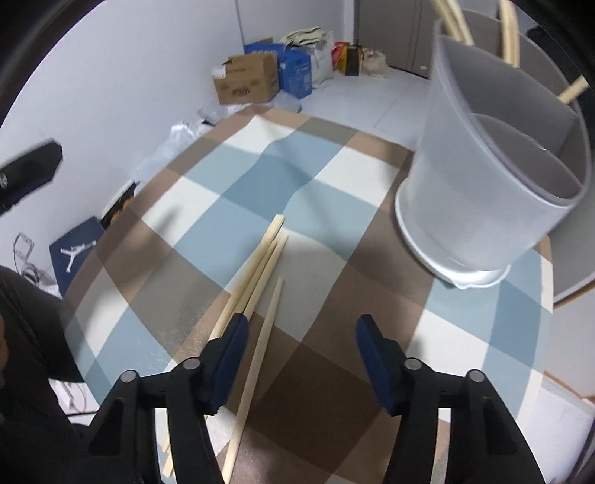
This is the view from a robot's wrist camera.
Which is nearer in depth, the spot at (x=328, y=193) or the spot at (x=262, y=145)?
1. the spot at (x=262, y=145)
2. the spot at (x=328, y=193)

2

Between the spot at (x=462, y=364) and the spot at (x=170, y=228), what's the distance?
1. 16.1 centimetres
2. 10.1 centimetres
3. 25.4 centimetres

3

Is the spot at (x=438, y=169) more remote from the camera than the spot at (x=135, y=277)?
1. No
2. Yes

1

Give the 3D distance separating the spot at (x=262, y=145) and the spot at (x=438, y=169).
1. 31.4 centimetres
2. 18.5 centimetres

2

What is the distance between the spot at (x=268, y=258) and the spot at (x=135, y=277), measured point to point?
1. 18.9 centimetres
2. 11.8 centimetres

2

